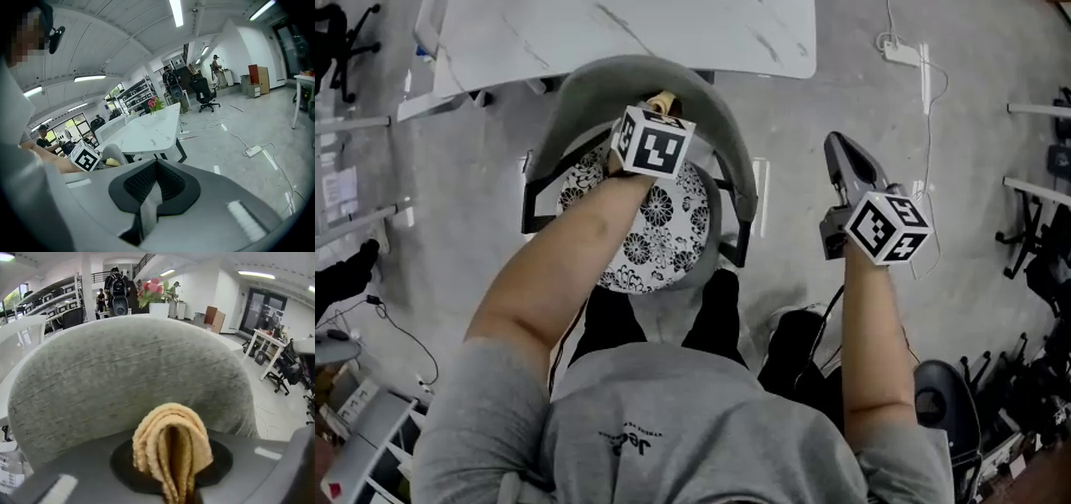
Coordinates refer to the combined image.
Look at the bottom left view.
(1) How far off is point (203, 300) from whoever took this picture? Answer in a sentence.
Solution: Its depth is about 2.59 m.
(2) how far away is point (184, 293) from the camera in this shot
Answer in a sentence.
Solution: That's 3.15 m.
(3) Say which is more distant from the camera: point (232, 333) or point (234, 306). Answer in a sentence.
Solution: Point (232, 333) is deeper.
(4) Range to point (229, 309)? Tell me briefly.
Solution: Maybe 2.66 m.
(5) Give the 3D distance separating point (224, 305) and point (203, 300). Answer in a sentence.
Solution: They're about 0.83 m apart.
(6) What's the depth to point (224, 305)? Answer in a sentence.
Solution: I'd say 2.47 m.
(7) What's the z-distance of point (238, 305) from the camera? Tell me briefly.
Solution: Looks like 2.61 m.
